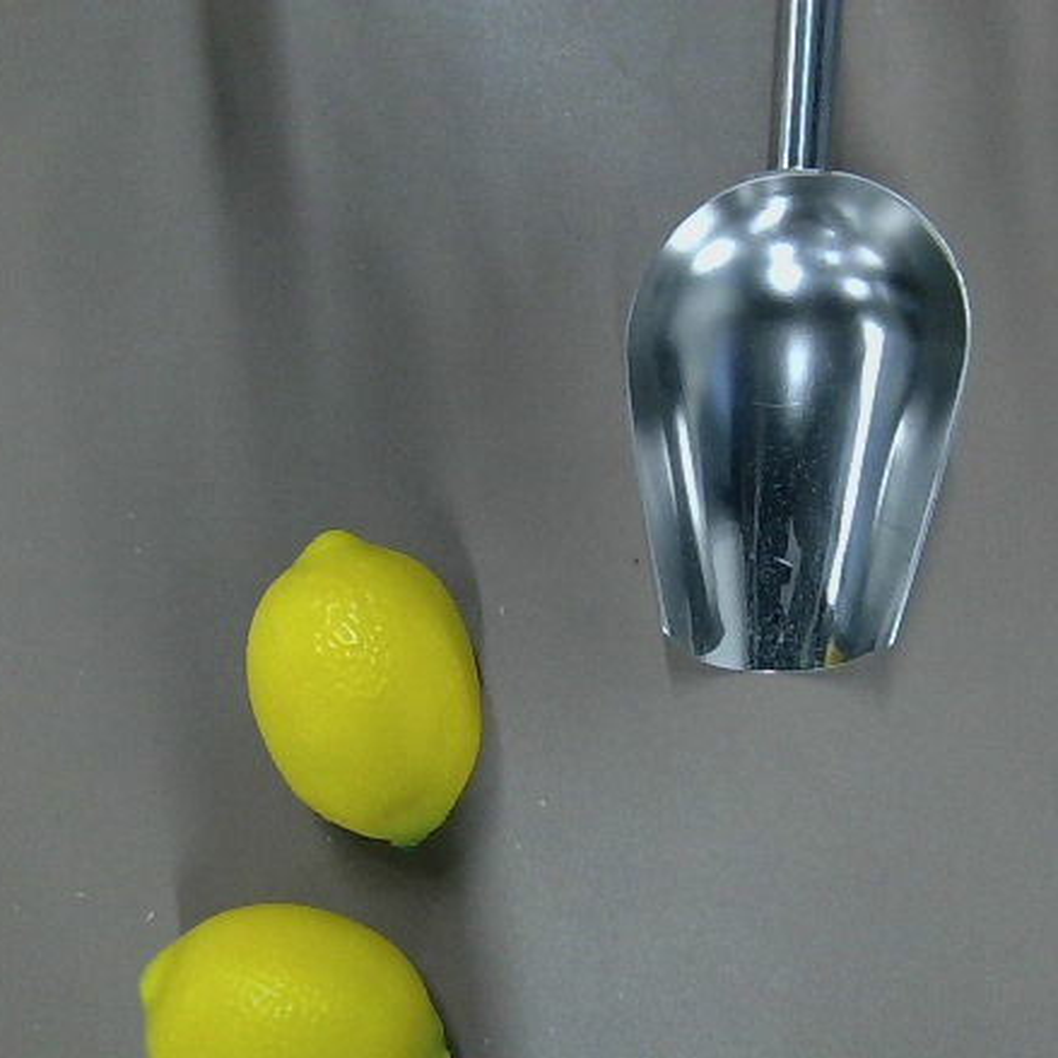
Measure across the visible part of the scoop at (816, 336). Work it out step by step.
Real size ≈ 9.6 cm
Endpoints: (627, 336), (967, 336)
Size in pixels = 967 - 627 = 340 px
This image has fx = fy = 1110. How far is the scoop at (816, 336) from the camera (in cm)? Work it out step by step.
Distance from the camera = focal length × real size / size in pixels = 1110 × 9.6 / 340 = 31.3 cm
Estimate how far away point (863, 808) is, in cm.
35.4
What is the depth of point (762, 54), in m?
0.354
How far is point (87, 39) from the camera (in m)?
0.364
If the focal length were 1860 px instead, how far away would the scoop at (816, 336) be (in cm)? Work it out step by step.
Distance from the camera = focal length × real size / size in pixels = 1860 × 9.6 / 340 = 52.5 cm
